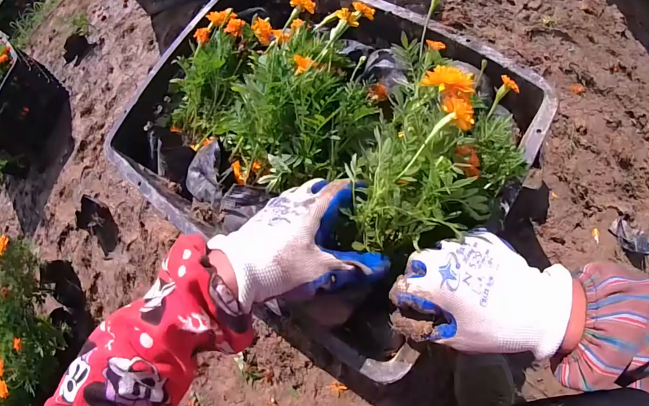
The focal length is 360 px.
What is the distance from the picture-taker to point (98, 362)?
0.19 meters

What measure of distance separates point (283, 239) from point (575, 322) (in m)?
0.21

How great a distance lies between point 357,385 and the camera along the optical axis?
0.52 m

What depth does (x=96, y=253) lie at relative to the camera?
72.2 centimetres

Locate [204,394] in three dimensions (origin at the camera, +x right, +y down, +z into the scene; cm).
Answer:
(-23.9, 35.5, 58.4)

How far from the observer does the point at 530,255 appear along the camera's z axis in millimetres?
512

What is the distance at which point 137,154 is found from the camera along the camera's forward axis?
0.47 meters

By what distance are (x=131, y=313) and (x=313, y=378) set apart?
416mm

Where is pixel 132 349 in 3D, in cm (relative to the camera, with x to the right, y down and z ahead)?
(-13.1, 9.2, 19.9)

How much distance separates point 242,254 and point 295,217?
48 millimetres

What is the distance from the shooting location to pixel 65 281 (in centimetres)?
68.4

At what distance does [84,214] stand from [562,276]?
0.85 m

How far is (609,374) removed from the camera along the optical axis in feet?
0.50

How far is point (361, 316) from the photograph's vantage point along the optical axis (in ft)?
1.03

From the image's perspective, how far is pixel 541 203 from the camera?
0.53 m

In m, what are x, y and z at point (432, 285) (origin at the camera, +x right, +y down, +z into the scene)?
(0.072, 0.054, 0.227)
